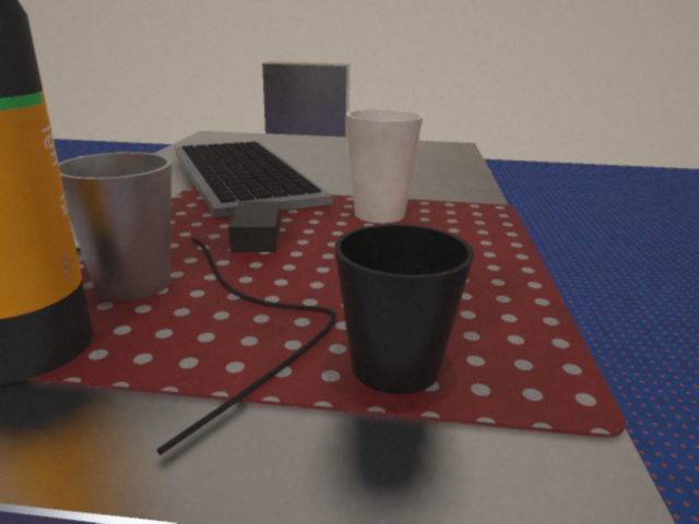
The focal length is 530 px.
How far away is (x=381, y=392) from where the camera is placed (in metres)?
0.292

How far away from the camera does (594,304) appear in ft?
7.578

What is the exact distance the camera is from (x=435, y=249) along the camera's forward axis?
309 millimetres

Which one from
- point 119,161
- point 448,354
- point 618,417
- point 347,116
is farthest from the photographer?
point 347,116

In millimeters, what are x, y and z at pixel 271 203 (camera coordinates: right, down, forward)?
(-76, -57, 515)

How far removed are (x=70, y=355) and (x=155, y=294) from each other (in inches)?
3.46

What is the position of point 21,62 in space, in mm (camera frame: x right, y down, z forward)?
(-158, -96, 254)

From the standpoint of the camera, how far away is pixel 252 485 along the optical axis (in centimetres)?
23.4

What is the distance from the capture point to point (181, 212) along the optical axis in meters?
0.559

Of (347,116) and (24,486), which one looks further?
(347,116)

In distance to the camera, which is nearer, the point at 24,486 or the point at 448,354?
the point at 24,486

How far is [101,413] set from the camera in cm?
27.5

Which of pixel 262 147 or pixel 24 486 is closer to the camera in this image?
pixel 24 486

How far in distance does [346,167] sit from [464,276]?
0.519m

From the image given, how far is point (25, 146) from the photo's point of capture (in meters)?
0.262

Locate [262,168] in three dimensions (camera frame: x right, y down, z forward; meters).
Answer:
(-0.110, -0.119, 0.670)

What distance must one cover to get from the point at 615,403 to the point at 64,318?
1.022 ft

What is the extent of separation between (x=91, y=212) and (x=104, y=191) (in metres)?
0.019

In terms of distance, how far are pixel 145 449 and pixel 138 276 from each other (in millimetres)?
154

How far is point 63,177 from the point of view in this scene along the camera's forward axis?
0.336m

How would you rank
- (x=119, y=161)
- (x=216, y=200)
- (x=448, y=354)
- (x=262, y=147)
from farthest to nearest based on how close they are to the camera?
(x=262, y=147) > (x=216, y=200) > (x=119, y=161) > (x=448, y=354)

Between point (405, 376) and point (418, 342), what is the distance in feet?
0.078

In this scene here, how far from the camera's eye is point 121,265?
14.37 inches
